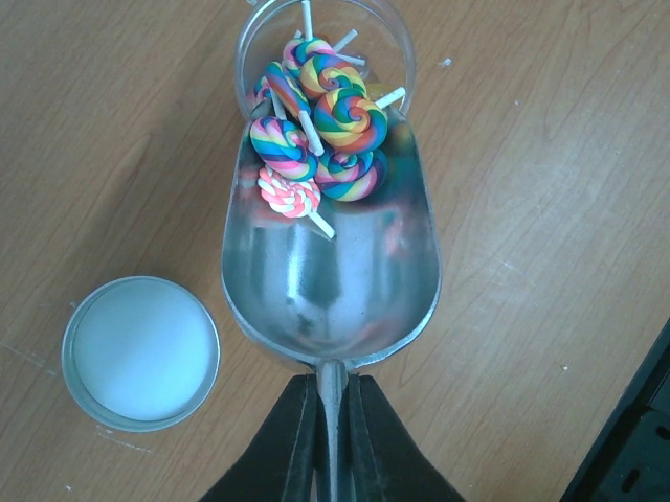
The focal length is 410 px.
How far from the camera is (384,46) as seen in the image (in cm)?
24.4

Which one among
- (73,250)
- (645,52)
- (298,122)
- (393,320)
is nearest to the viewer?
(393,320)

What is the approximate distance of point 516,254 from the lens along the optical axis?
0.810 ft

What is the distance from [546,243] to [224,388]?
8.32 inches

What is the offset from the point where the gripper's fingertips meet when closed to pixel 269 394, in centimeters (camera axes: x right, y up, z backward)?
(-3.6, -4.8, -14.3)

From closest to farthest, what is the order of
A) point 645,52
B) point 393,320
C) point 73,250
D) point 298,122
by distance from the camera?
point 393,320
point 298,122
point 73,250
point 645,52

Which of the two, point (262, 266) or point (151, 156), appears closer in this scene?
point (262, 266)

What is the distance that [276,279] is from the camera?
0.117m

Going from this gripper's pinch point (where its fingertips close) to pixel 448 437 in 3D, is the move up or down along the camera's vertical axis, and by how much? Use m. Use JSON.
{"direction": "down", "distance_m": 0.076}

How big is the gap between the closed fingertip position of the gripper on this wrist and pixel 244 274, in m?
0.040

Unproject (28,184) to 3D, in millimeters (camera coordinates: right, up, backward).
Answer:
(-172, 39, -231)

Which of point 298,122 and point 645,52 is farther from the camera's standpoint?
point 645,52

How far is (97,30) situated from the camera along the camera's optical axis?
234 mm

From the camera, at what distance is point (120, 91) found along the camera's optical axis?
234 mm

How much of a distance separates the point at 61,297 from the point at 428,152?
0.753ft

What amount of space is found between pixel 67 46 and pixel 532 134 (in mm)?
279

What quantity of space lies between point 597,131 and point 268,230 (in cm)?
23.4

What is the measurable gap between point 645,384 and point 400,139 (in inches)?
9.45

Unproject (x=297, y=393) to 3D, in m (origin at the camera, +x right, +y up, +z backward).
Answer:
(-0.006, -0.027, -0.079)

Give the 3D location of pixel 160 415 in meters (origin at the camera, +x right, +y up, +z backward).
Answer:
(-0.097, -0.093, -0.233)

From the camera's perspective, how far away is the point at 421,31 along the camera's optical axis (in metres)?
0.245

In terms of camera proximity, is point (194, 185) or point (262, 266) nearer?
point (262, 266)

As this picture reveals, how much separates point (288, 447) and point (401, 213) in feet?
0.265

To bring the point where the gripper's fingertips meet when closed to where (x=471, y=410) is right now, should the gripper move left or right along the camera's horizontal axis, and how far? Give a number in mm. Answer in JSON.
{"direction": "right", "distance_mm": 84}

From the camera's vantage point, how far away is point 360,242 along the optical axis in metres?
0.127

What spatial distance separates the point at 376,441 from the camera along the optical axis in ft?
0.202

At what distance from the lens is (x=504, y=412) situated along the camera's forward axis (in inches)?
9.66
